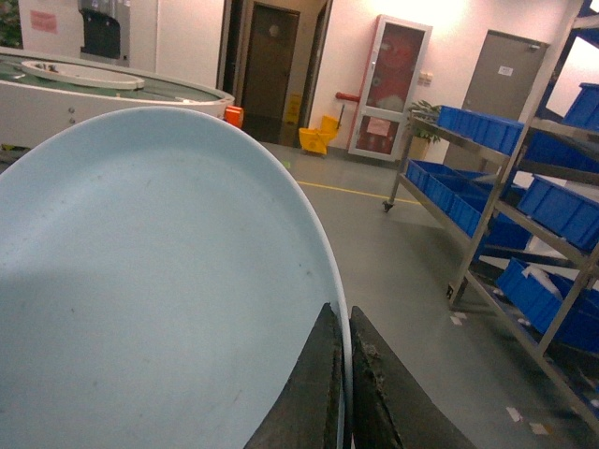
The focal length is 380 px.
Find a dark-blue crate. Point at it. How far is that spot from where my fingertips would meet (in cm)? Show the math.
Where the fingertips would meet: pixel (338, 317), depth ≈ 10.1 cm
Dark-blue crate: pixel (558, 208), depth ≈ 159.5 cm
Ahead = object depth − fingertip depth = 159.5 − 10.1 = 149.4 cm
Right of the fingertips ≈ 107.4 cm
Down from the fingertips ≈ -13.0 cm
Straight-line distance = √(ahead² + right² + down²) = √(149.4² + 107.4² + (-13.0)²) = 184.5 cm
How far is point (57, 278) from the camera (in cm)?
14.0
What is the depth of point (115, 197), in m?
0.147
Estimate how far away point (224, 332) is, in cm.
12.0
